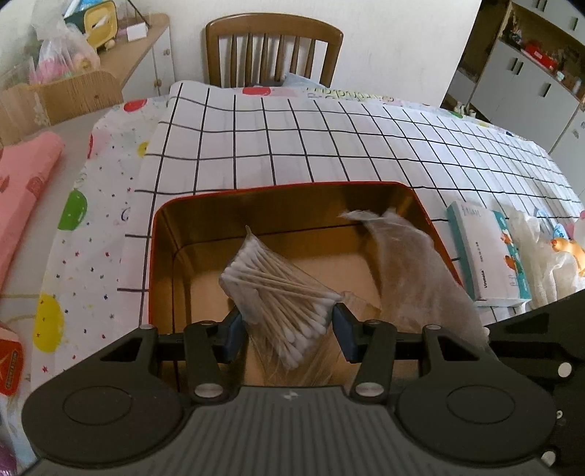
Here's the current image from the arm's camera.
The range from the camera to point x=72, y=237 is 7.8 in.
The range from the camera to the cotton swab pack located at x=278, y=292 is 6.0 in.
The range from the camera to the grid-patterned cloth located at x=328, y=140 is 12.0 in.
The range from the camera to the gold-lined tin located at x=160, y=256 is 5.8 in.
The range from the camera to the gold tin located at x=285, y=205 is 7.4 in.
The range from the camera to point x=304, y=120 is 12.7 in.
